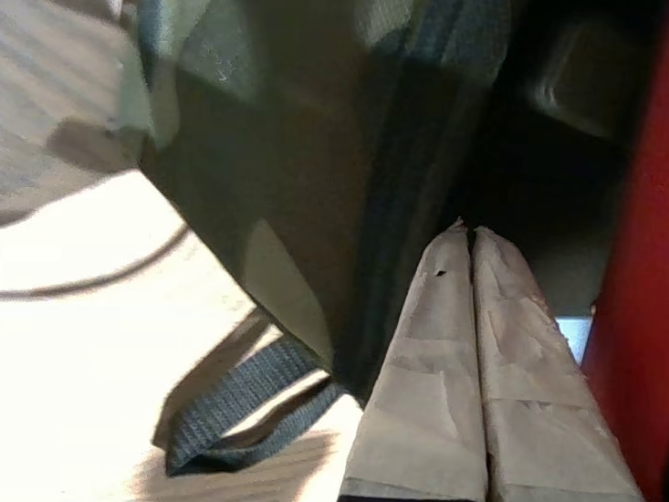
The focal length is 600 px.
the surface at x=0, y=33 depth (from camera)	9.1 inches
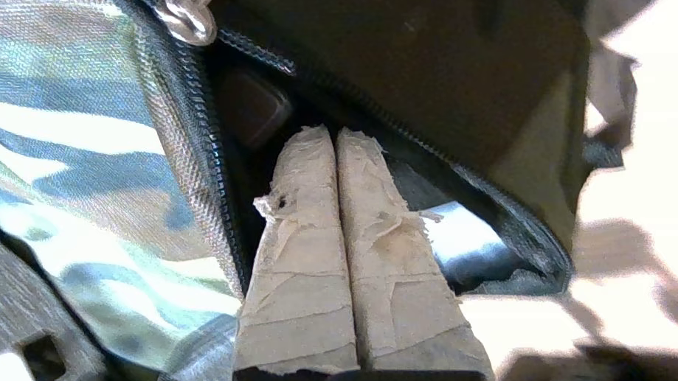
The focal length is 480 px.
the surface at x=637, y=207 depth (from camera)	13.7 inches
